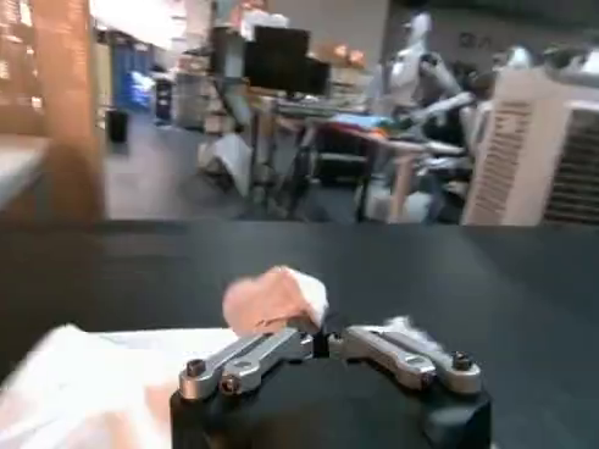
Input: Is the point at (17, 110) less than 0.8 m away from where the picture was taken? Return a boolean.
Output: false
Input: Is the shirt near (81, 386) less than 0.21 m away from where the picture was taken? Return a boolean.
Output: false
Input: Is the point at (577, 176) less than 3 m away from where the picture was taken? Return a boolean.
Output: true
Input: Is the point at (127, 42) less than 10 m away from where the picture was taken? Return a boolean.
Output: true
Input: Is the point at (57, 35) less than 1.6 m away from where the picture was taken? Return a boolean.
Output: true
